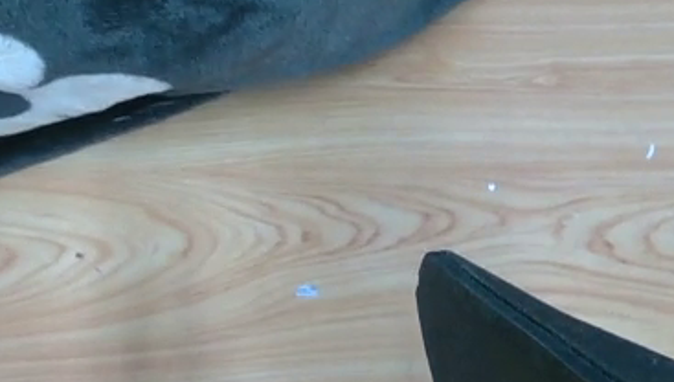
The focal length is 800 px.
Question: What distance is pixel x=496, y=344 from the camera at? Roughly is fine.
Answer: 0.12 m

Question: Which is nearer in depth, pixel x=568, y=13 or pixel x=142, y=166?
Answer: Pixel x=142, y=166

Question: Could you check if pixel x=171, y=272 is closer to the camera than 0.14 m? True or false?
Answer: False

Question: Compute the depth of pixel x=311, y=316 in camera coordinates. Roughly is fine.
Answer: 0.29 m

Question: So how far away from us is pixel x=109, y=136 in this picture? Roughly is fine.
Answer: 0.31 m

